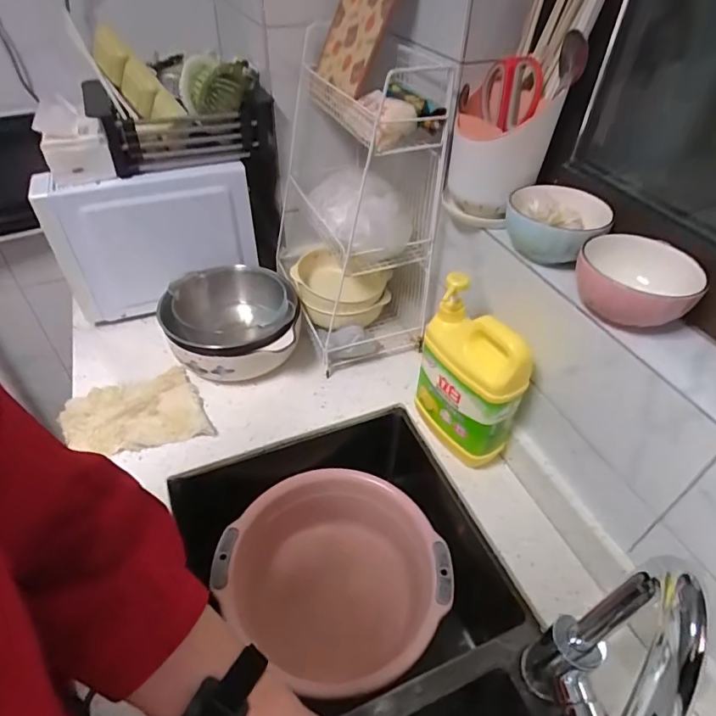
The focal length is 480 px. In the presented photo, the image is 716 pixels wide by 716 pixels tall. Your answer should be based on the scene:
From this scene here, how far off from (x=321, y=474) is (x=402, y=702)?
35.0cm

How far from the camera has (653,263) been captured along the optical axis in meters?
0.490

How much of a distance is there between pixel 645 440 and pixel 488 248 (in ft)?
0.988

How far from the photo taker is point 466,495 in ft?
2.144

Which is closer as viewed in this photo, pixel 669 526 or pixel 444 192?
pixel 669 526

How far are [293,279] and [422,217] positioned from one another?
24.8cm

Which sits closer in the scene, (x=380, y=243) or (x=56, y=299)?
(x=380, y=243)

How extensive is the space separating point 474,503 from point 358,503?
0.726 ft

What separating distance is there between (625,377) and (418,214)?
41.6cm

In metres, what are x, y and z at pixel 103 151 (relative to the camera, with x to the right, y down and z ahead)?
(-0.390, -0.316, 0.734)

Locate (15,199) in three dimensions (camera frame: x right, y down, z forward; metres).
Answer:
(-0.718, -0.332, 1.005)

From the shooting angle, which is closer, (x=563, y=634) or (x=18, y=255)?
(x=563, y=634)

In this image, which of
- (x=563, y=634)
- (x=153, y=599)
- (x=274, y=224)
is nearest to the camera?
(x=153, y=599)

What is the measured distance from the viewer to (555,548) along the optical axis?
1.931 feet

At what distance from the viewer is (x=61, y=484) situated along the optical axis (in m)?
0.311

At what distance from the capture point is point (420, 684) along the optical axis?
509 millimetres

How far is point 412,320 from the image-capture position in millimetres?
883

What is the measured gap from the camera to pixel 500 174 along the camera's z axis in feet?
2.019

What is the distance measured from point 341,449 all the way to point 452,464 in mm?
185

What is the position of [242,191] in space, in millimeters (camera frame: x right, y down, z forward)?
(-198, -285, 818)

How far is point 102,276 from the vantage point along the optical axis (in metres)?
0.820

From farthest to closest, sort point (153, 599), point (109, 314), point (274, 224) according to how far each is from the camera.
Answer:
1. point (274, 224)
2. point (109, 314)
3. point (153, 599)

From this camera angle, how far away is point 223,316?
0.849 meters
